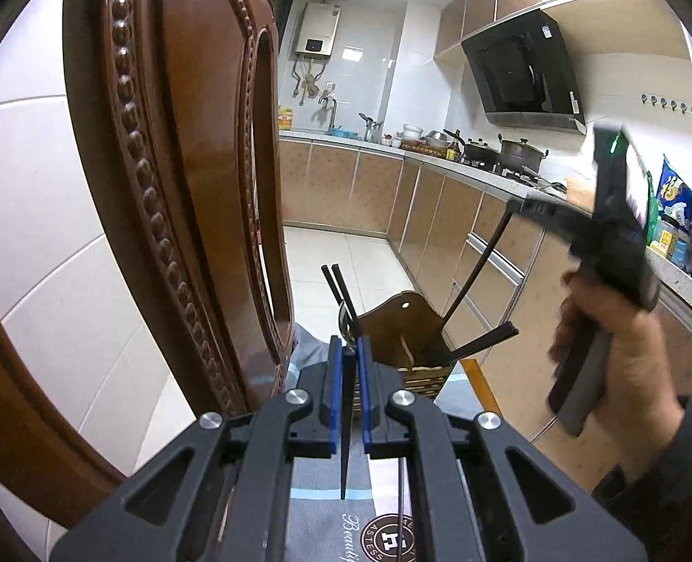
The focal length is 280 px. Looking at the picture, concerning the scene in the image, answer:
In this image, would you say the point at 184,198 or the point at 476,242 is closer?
the point at 184,198

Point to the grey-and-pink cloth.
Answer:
(321, 529)

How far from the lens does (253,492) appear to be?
0.04 m

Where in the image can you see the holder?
(407, 343)

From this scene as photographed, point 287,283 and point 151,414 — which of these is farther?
point 151,414

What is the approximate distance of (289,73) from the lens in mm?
2038

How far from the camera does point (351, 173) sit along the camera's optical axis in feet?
6.96

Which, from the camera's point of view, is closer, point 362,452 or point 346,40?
point 362,452

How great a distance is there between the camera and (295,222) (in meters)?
2.31

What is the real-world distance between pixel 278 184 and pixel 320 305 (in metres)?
1.09

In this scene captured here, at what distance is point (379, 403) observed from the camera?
0.08 m

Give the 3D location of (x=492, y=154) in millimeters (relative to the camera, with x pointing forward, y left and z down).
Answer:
(1382, -883, -753)

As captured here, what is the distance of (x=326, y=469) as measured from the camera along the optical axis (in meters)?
0.32

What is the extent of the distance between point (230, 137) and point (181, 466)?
23.2 cm

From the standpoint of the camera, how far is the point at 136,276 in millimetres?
112

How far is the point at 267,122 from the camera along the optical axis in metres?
0.30

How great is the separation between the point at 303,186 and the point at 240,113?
2.05m

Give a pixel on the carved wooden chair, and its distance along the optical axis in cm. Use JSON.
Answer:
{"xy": [167, 189], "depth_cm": 11.6}

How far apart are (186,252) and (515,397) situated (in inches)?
38.64

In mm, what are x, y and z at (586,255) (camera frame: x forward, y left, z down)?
(127, -152, -14)
